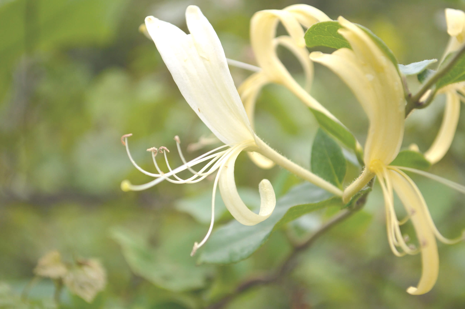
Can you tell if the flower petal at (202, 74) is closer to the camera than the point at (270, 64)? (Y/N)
Y
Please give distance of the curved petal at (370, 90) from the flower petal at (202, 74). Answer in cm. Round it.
approximately 2 centimetres
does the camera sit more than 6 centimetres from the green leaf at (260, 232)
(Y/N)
Y
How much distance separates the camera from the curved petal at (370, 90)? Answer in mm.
approximately 64 millimetres
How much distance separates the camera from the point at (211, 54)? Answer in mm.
approximately 66 millimetres
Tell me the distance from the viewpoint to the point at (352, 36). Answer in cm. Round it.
approximately 6 centimetres
